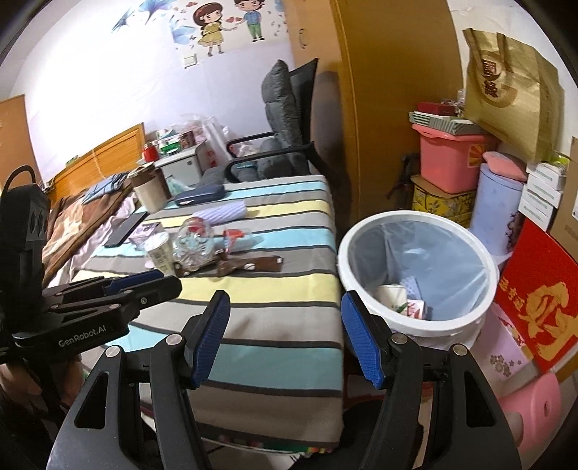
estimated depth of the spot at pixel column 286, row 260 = 30.9 centimetres.
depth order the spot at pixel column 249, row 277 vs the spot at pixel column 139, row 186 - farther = The spot at pixel column 139, row 186.
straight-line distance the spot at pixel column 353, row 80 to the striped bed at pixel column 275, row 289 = 64.2 centimetres.
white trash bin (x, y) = column 415, row 275
